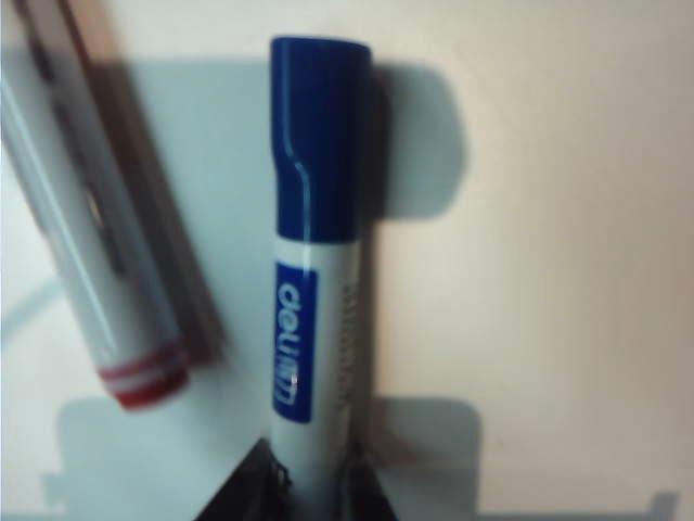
The depth of the surface at (352, 166) is 77 millimeters.
The surface at (454, 211) appears at a camera distance of 93 millimeters.
The estimated distance from the surface at (641, 302) to the surface at (352, 166) is 64 millimeters.
The surface at (467, 377) and the surface at (292, 87) sit about 66 millimeters from each other.
The surface at (23, 166) is at a depth of 79 millimeters.
The distance between the camera and the surface at (646, 312) comes out to 98 millimeters.
Of the surface at (292, 87) and the surface at (467, 377), the camera is closer to the surface at (292, 87).
